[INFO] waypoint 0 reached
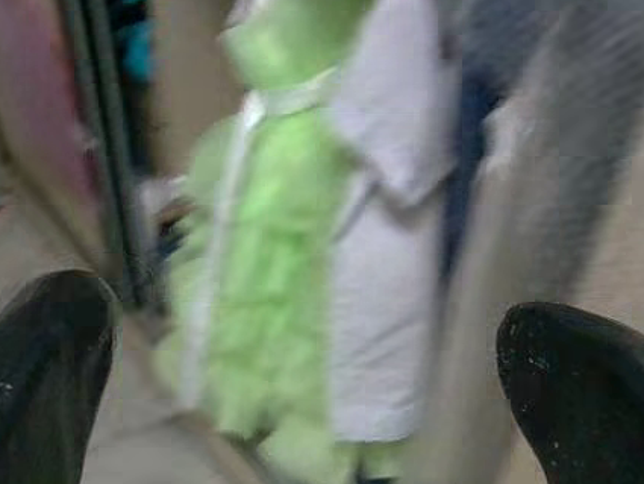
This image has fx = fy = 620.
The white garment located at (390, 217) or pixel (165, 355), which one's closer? The white garment located at (390, 217) is closer.
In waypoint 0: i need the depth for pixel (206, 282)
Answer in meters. Approximately 0.783 meters.
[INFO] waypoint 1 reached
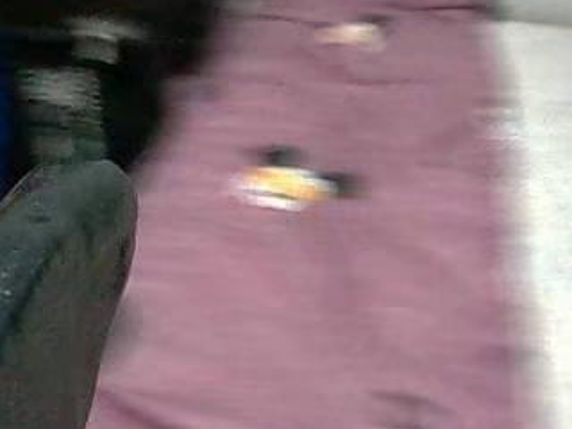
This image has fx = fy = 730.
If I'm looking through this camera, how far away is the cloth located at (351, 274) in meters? It's 0.664 meters away.
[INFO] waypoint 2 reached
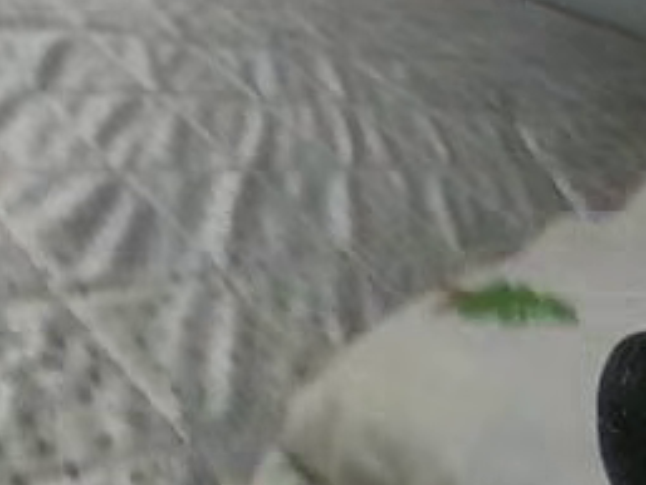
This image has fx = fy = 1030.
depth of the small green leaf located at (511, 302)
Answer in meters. Maybe 0.362 meters.
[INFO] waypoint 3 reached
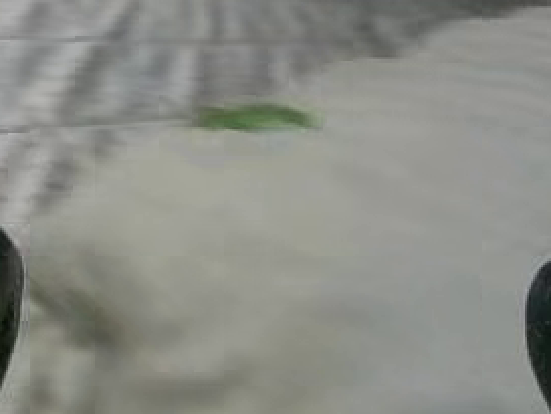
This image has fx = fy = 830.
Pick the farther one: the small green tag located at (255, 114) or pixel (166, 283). That would be the small green tag located at (255, 114).
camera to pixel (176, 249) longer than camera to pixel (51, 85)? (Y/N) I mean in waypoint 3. N
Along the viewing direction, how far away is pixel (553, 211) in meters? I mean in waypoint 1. Looks like 0.798 meters.
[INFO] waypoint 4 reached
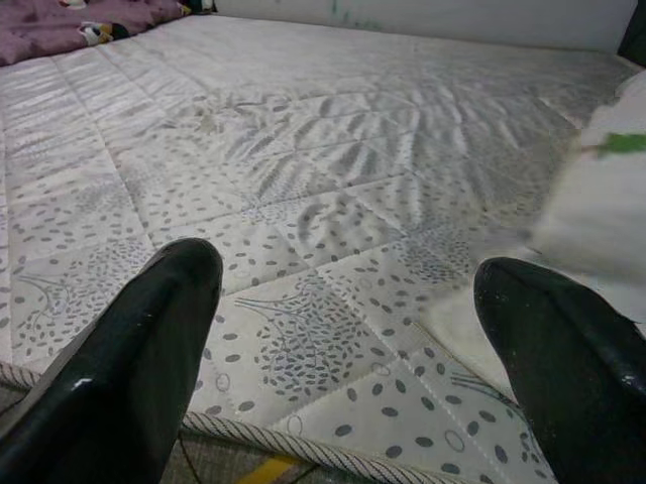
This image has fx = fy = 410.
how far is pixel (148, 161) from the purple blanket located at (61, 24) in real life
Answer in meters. About 0.725 meters.
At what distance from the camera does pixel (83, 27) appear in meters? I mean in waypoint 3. About 0.563 meters.
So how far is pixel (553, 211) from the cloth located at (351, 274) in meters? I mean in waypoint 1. Just about 0.279 meters.
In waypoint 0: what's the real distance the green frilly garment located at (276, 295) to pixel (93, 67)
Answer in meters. Just about 0.489 meters.
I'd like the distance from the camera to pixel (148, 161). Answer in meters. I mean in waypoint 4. I'd say 0.463 meters.
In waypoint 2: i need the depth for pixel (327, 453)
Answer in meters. Maybe 0.341 meters.
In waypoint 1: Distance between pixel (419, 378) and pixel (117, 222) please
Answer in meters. Around 0.492 meters, point to point.
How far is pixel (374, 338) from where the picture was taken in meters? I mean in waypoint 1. It's roughly 0.592 meters from the lens.
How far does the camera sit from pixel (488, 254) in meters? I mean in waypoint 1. Pixel (488, 254) sits about 0.679 meters away.
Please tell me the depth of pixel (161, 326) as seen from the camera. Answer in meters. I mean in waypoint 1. 0.597 meters or so.
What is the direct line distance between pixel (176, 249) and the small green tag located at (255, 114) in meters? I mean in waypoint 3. roughly 0.067 meters
